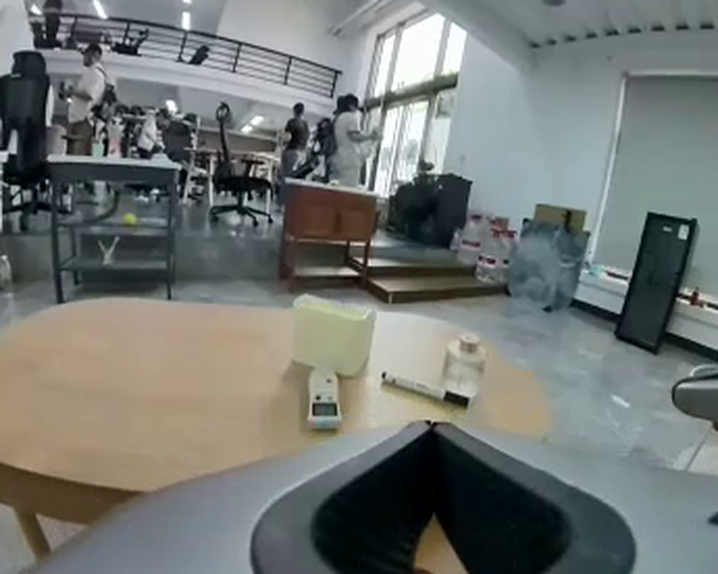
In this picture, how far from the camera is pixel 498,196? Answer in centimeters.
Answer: 353.0
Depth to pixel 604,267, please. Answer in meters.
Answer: 2.596
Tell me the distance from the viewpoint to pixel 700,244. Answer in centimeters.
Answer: 178.5
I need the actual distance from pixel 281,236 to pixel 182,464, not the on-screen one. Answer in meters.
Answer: 2.233
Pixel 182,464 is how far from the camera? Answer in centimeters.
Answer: 30.3
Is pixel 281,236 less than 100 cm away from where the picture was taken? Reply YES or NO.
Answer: NO.
